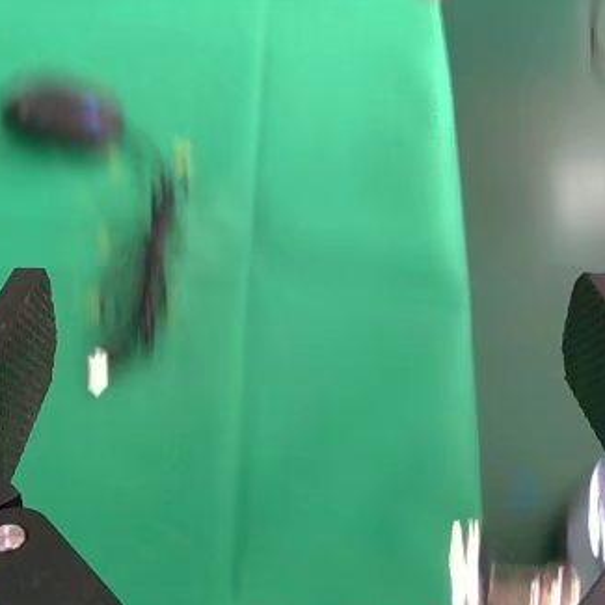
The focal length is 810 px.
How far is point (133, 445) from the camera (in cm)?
51.4
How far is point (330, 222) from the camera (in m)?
0.61
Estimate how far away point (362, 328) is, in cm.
55.8
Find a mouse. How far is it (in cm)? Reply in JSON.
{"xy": [64, 114], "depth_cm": 65.1}
